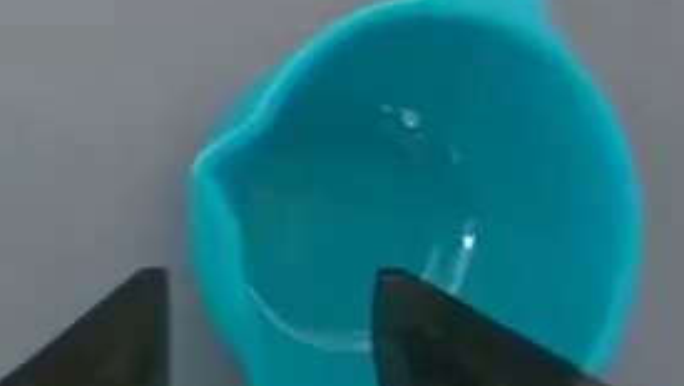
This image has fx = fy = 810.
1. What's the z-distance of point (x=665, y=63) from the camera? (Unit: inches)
~9.4 inches
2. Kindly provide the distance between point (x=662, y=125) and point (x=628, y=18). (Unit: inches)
~1.2 inches
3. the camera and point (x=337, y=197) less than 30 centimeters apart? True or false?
true
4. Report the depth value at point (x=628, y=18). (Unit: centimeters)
~23.2 centimeters
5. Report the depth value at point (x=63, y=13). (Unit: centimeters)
~16.1 centimeters
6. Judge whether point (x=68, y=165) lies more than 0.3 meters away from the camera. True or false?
false
